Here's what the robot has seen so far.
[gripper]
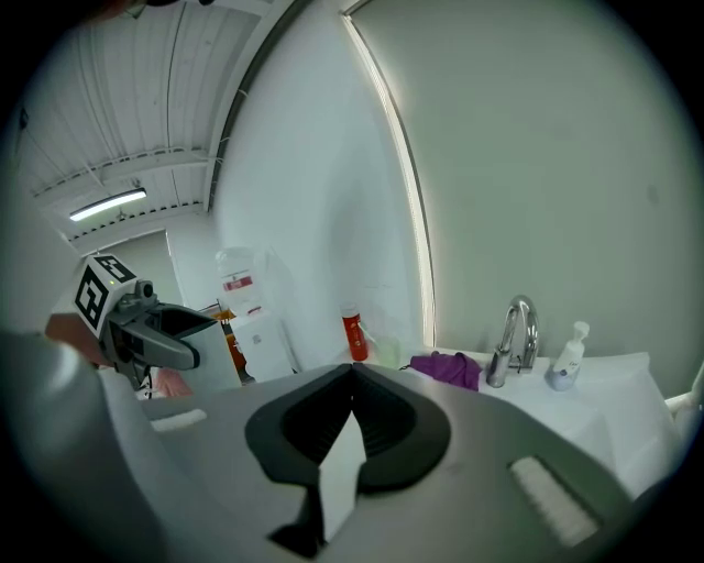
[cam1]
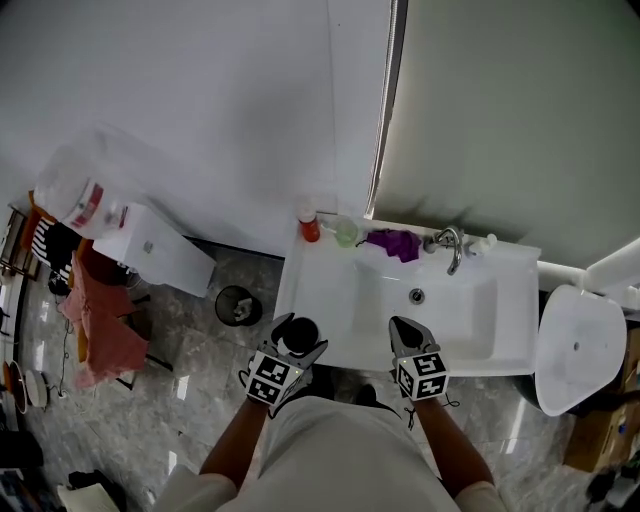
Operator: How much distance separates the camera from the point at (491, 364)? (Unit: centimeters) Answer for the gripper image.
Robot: 30.5
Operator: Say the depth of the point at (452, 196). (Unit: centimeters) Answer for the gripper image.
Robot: 43.7
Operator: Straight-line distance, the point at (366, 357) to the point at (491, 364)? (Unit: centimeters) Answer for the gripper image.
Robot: 38.6
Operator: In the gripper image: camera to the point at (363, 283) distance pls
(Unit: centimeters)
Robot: 56.8
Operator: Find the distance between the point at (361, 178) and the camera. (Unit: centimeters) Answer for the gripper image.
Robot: 45.6
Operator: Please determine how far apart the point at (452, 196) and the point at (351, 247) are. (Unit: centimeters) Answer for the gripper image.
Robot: 37.0
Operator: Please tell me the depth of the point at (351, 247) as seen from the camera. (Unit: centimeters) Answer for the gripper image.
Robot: 56.1
